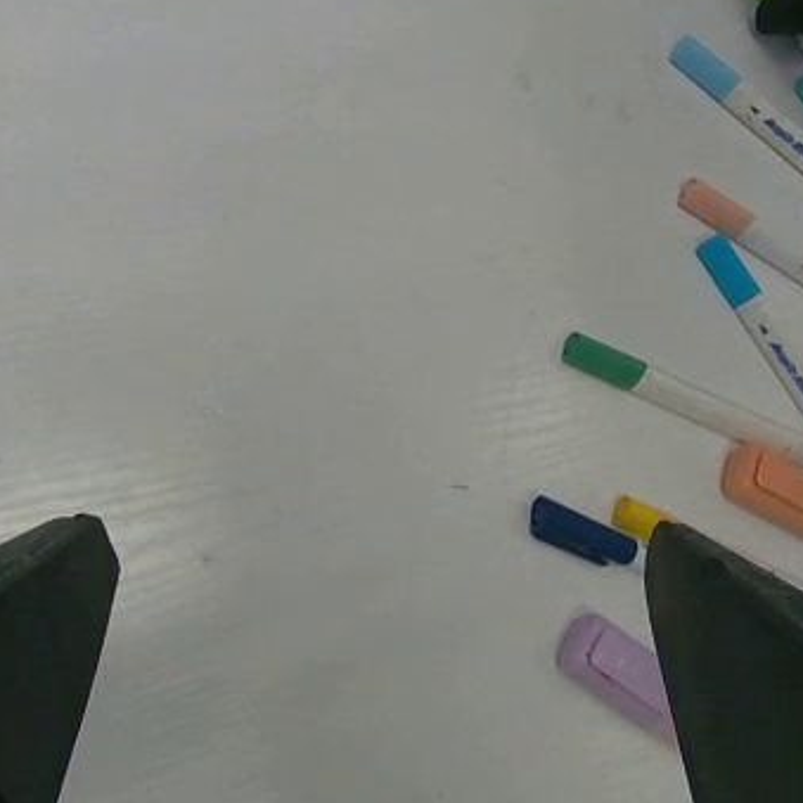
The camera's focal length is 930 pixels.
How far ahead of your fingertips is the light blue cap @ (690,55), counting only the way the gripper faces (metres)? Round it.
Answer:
Something like 0.30 m.
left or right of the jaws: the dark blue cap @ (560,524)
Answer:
Pretty sure it's right.
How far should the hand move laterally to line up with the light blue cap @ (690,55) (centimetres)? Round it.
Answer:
I'd say 12 cm right.
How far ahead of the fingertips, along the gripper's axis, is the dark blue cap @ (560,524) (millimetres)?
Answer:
102 mm ahead.
